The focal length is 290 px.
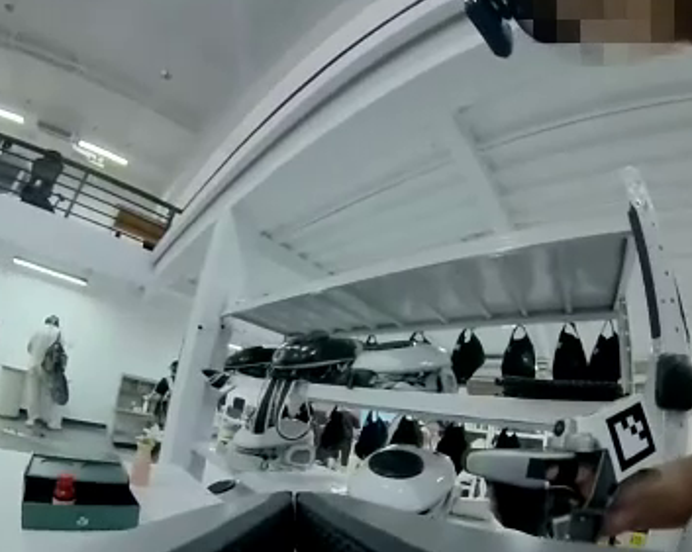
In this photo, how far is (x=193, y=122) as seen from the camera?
5337 mm

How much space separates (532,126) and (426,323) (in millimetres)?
1224

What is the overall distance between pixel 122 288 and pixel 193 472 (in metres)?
4.28

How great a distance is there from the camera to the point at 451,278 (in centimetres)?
98.3

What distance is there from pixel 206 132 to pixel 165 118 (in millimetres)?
875

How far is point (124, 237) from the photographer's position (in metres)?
3.68

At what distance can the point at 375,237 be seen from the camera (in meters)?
2.70

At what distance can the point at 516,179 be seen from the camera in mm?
1850

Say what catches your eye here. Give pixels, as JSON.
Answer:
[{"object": "box", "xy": [79, 492]}]

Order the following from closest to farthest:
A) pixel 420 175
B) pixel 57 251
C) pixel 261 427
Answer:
pixel 261 427 < pixel 420 175 < pixel 57 251

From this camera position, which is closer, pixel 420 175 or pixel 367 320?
pixel 367 320

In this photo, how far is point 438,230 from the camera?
247.7cm

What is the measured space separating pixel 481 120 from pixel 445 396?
150.0cm

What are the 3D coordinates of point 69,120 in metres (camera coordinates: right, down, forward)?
(-5.480, -3.721, 4.551)

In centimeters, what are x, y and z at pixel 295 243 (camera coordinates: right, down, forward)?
(-49.2, -32.6, 293.0)

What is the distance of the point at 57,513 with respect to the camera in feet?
0.83

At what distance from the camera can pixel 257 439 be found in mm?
1167
